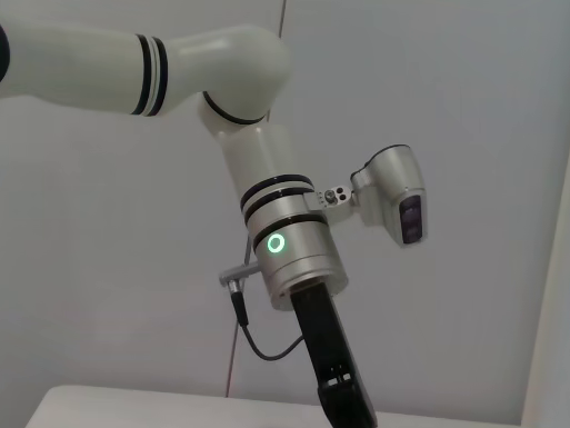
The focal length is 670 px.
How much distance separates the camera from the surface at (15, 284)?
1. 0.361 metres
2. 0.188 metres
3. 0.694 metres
3. 0.694 metres
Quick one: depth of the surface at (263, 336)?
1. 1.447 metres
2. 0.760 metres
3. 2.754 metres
2. 0.760 metres
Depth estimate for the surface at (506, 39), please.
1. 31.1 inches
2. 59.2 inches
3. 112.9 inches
1. 31.1 inches
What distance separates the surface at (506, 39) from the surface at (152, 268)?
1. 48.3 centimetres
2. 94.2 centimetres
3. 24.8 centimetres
1. 48.3 centimetres
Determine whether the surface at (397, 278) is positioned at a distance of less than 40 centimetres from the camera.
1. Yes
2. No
2. No
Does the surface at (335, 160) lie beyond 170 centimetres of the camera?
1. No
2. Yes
1. No
